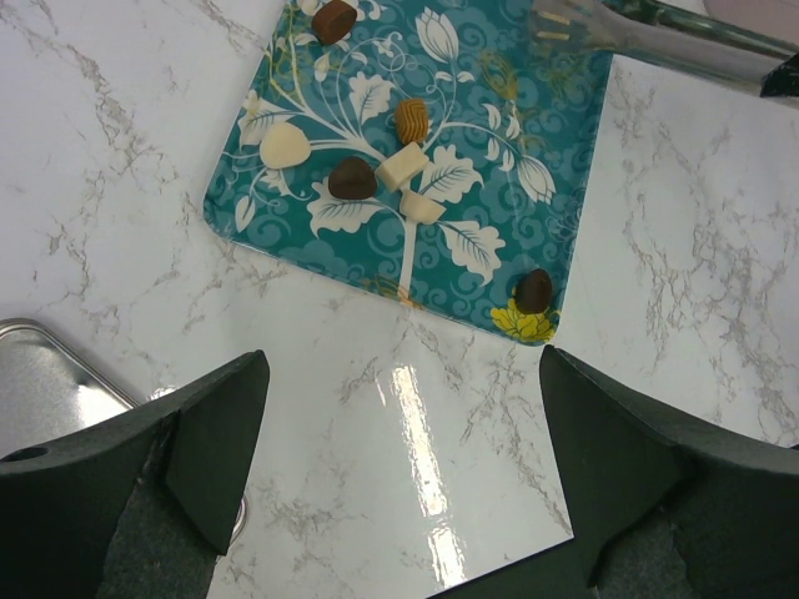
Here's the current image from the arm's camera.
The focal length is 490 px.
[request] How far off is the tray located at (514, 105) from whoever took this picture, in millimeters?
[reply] 406 millimeters.
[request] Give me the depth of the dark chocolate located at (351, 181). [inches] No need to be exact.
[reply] 13 inches.
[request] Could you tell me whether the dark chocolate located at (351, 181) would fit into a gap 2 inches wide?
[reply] Yes.
